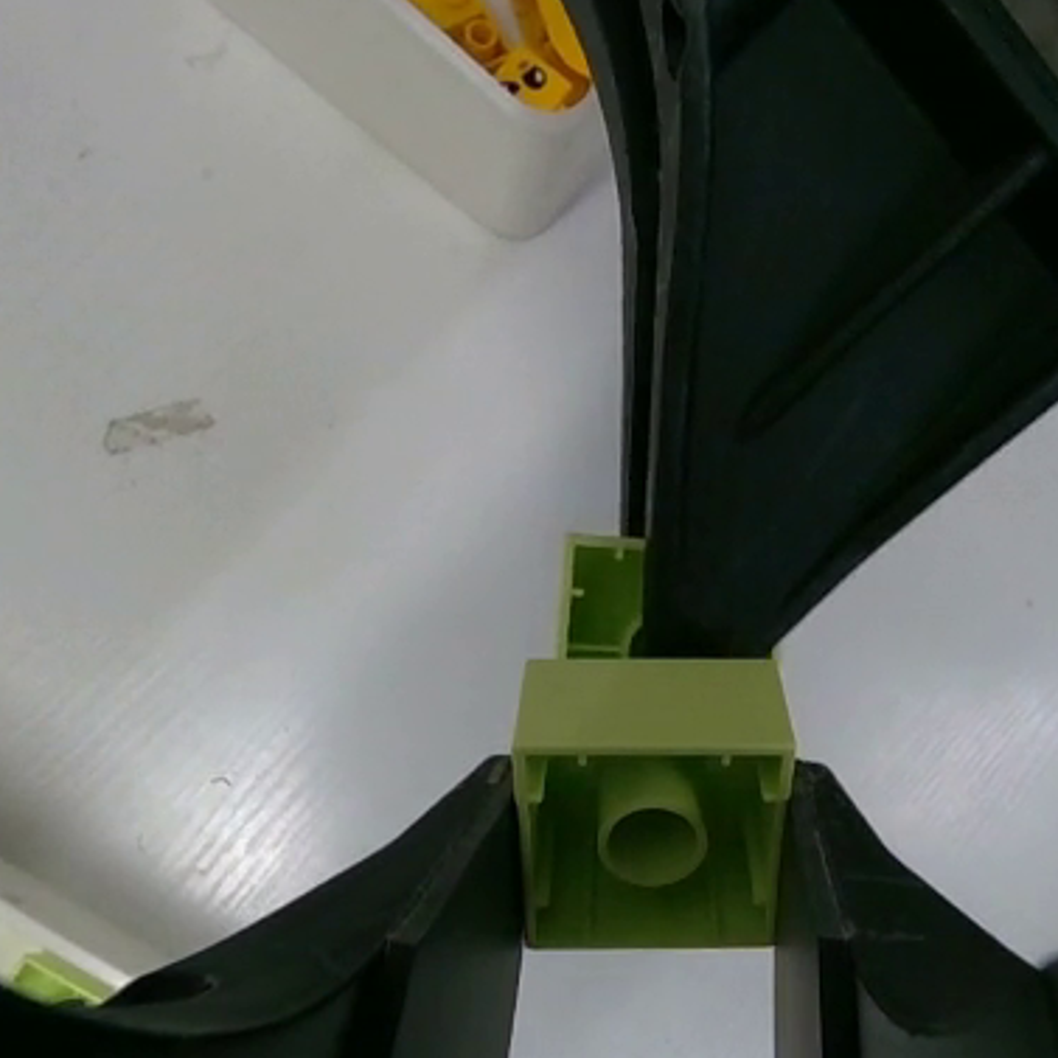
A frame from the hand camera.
the square lime green lego grip opening	0.030 metres
range to the square lime green lego	0.123 metres
